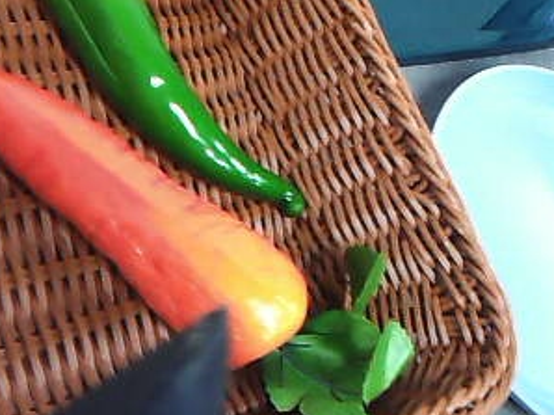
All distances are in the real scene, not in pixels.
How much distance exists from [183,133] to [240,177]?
27 mm

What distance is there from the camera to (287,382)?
286 mm

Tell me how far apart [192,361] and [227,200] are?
0.224 meters

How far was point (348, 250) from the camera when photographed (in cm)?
32.5

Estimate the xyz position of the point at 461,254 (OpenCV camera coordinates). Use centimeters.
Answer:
(6.8, 1.8, 30.8)

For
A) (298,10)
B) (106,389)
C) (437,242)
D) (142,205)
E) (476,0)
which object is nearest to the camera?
(106,389)

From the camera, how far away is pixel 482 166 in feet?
1.368

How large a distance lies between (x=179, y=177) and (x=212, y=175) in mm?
13

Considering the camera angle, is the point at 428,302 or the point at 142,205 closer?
the point at 142,205

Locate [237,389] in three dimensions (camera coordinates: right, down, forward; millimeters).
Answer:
(-13, 62, 299)

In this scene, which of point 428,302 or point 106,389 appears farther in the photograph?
point 428,302

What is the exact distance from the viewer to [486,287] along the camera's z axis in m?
0.303

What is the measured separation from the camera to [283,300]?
276 millimetres

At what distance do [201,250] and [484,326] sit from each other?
0.106 meters

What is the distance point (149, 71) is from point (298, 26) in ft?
0.230

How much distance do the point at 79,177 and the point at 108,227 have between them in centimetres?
1.8

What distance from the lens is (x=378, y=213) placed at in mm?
324

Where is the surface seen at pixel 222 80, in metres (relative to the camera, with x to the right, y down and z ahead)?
(-0.022, -0.051, 0.346)

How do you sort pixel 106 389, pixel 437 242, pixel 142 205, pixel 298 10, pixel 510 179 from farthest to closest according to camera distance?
1. pixel 510 179
2. pixel 298 10
3. pixel 437 242
4. pixel 142 205
5. pixel 106 389

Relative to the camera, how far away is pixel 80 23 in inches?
11.97

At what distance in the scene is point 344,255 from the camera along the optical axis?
32.8 centimetres

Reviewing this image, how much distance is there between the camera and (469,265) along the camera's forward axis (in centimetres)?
30.7

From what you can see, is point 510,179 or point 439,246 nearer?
point 439,246
